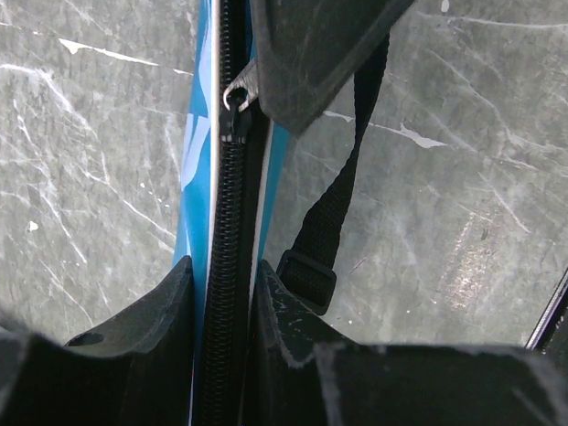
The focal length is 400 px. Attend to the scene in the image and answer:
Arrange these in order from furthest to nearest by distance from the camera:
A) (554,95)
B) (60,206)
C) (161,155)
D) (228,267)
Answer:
(60,206), (161,155), (554,95), (228,267)

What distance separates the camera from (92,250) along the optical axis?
361mm

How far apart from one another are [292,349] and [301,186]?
0.245 metres

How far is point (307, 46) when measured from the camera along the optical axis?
0.283 ft

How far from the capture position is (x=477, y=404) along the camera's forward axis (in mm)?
32

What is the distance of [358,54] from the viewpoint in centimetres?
8.6

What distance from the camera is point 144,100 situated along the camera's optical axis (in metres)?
0.324

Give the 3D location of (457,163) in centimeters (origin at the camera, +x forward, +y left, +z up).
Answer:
(28.5, -11.9, 3.4)

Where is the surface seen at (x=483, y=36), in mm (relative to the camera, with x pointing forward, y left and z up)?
(269, -128, 115)

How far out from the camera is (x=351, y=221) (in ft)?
1.006

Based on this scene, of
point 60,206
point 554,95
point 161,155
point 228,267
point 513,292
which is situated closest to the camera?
point 228,267

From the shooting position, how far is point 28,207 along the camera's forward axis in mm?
369

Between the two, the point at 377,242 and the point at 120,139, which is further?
the point at 120,139

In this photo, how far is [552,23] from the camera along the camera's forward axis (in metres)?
0.261

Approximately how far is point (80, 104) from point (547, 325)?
0.407m

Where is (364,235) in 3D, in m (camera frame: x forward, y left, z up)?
(0.306, -0.060, -0.017)

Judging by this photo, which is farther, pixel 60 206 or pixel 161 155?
pixel 60 206

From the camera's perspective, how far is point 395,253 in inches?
11.97

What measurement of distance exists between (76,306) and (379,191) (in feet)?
1.014

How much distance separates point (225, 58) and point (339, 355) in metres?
0.096

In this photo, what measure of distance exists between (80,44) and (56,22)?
0.031 meters

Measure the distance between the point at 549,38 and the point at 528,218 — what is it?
4.50 inches
